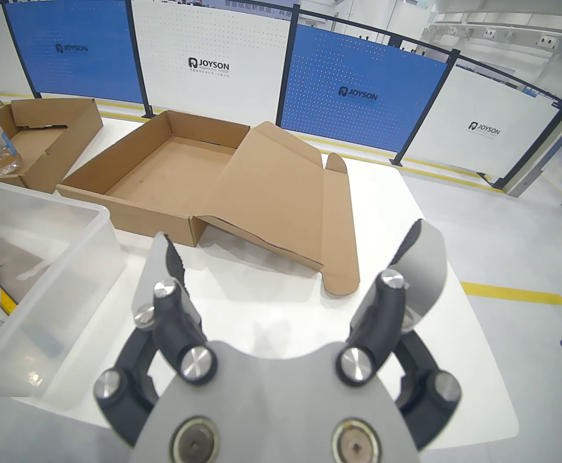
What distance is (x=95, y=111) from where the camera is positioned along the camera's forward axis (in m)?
0.471

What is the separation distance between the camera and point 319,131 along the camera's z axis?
237.9 cm

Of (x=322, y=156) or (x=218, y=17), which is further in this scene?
(x=218, y=17)

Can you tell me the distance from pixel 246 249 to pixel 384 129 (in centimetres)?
252.4

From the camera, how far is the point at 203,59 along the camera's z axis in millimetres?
1952

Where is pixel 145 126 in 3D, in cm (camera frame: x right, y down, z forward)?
(-29.3, -21.0, 43.7)

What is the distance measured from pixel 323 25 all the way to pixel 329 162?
206.6cm

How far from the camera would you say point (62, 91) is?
87.60 inches

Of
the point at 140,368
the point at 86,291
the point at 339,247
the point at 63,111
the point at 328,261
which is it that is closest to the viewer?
the point at 140,368

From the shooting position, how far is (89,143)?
464 mm

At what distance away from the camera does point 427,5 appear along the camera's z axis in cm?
228.3

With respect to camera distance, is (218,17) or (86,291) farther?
(218,17)

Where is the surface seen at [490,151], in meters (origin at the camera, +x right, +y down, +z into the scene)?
(2.392, -0.828, 2.253)

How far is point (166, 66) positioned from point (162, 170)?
2.335m

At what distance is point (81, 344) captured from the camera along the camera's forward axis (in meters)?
0.215

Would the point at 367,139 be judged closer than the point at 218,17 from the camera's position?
No

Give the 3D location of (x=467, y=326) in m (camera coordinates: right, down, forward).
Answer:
(0.284, 0.158, 0.301)

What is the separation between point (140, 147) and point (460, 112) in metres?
2.841

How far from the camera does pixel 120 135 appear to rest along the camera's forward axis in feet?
1.663

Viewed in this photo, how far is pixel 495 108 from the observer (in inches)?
76.34

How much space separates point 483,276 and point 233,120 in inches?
106.20

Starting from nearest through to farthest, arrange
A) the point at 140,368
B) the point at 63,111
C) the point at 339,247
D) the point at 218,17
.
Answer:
1. the point at 140,368
2. the point at 339,247
3. the point at 63,111
4. the point at 218,17

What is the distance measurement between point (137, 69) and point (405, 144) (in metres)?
3.016
